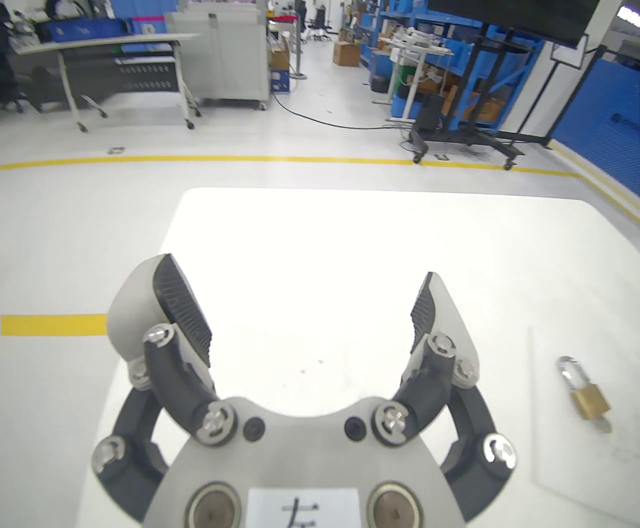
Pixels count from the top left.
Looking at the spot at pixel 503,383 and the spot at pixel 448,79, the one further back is the spot at pixel 448,79.
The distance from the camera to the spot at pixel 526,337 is 31.7cm.
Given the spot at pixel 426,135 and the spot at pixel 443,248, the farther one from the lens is the spot at pixel 426,135.
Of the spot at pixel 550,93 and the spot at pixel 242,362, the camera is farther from the spot at pixel 550,93.
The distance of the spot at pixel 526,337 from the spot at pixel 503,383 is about 9.1cm.
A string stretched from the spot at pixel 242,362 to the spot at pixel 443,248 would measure 37.1cm.
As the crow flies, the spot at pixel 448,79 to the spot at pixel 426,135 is 105.7cm.
